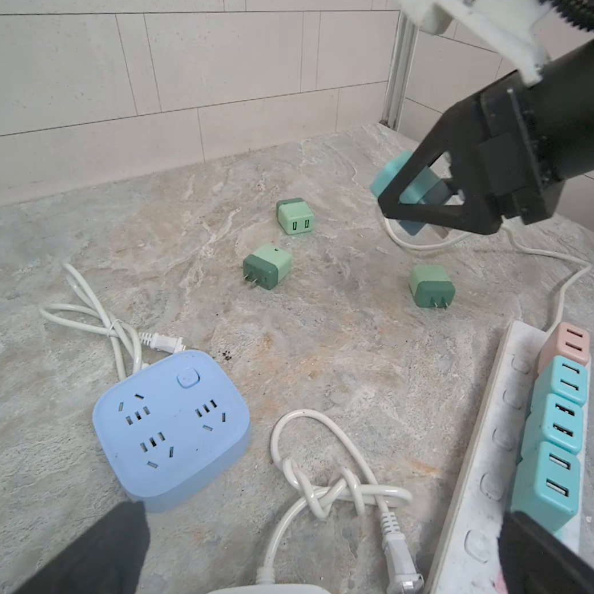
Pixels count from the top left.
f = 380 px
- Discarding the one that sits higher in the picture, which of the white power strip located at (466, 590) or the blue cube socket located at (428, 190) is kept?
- the white power strip
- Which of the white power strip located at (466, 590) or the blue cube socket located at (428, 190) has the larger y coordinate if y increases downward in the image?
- the white power strip
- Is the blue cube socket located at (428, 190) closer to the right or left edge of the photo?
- right
